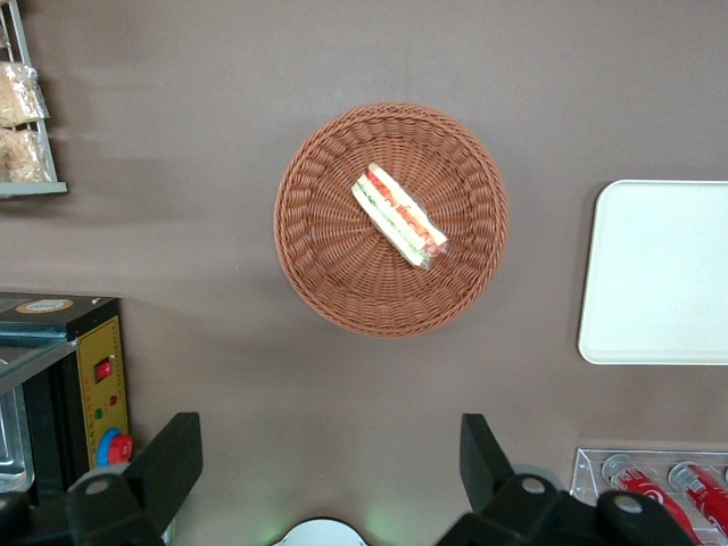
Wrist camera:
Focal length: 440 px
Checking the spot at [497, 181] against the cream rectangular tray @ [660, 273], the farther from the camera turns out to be the cream rectangular tray @ [660, 273].
